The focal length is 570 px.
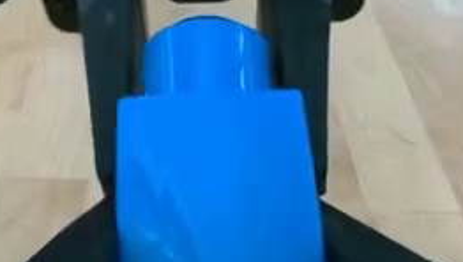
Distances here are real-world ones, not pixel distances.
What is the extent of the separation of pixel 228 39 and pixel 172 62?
0.012 meters

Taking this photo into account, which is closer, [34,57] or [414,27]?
[34,57]

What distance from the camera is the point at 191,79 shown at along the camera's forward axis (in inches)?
4.17

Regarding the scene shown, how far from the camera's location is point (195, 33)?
0.110 metres

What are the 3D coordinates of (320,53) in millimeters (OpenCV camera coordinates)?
(19, -17, 126)

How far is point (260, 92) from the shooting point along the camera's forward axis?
10.4cm

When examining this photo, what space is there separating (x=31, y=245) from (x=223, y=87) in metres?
0.194

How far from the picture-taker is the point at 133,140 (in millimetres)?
98

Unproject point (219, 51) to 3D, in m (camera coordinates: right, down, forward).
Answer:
(-0.002, -0.015, 0.109)

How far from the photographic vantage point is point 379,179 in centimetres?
31.1

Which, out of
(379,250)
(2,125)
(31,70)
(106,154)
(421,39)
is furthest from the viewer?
(421,39)

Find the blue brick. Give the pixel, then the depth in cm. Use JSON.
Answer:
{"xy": [211, 210], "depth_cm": 9.2}

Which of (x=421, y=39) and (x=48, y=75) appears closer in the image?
(x=48, y=75)

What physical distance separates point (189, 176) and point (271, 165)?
0.044 ft

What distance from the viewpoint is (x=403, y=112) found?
1.145 ft

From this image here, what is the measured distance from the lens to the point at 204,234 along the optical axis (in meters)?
0.090

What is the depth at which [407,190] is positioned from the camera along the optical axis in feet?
1.007

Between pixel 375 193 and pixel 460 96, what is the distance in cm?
10.1
